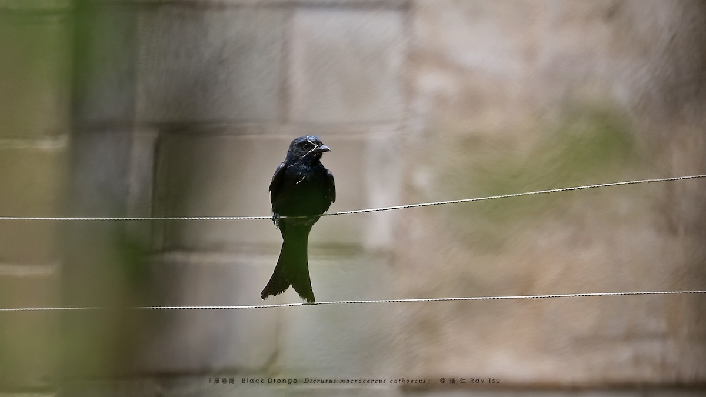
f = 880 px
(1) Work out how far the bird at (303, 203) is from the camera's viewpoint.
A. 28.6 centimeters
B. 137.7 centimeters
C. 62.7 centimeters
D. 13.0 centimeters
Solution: B
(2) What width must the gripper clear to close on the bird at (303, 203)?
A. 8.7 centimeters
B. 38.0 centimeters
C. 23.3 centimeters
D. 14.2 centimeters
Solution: A
